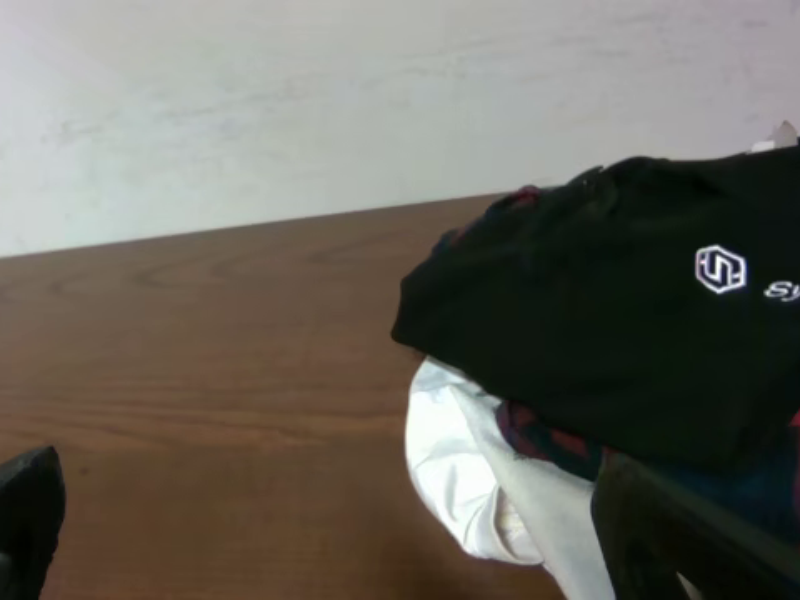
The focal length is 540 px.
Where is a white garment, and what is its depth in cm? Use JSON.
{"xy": [507, 502], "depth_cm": 24.9}
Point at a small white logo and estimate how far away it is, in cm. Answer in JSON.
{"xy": [719, 264], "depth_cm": 24.4}
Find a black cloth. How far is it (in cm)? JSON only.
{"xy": [559, 302], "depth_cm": 27.0}
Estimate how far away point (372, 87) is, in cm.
55.2
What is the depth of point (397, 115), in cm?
56.2
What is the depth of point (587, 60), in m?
0.509
